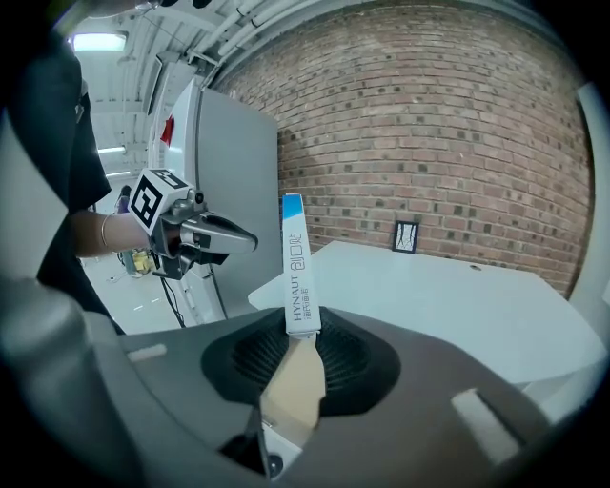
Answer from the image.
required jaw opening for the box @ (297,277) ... 0.9 in
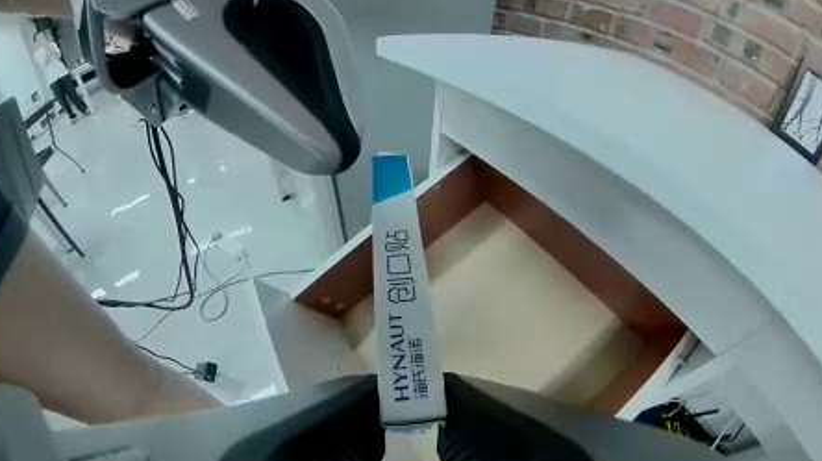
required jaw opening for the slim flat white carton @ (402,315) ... 0.8 in
